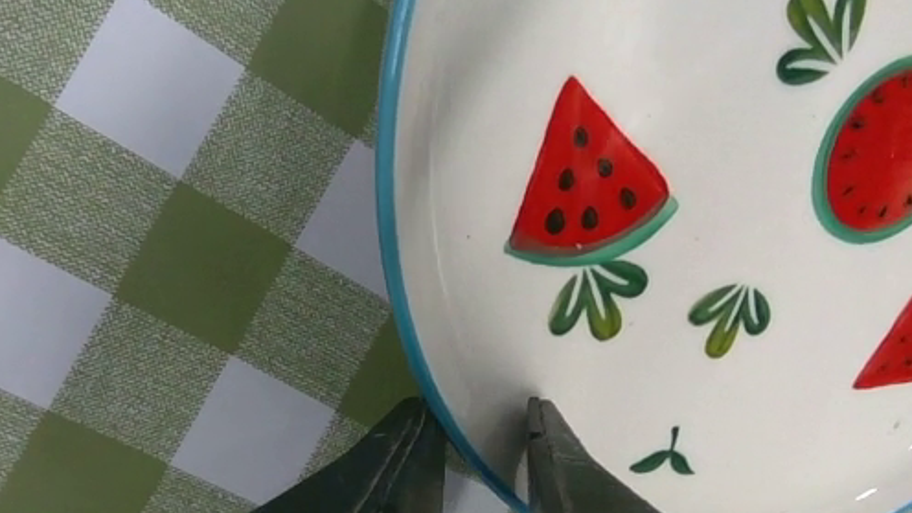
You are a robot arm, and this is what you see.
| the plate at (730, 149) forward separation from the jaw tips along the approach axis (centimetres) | 3.4 |
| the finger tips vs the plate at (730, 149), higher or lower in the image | lower |
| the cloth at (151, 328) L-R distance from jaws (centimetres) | left: 5.9 |
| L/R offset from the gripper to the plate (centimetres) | right: 4.8 |
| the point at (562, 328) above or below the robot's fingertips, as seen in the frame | above |
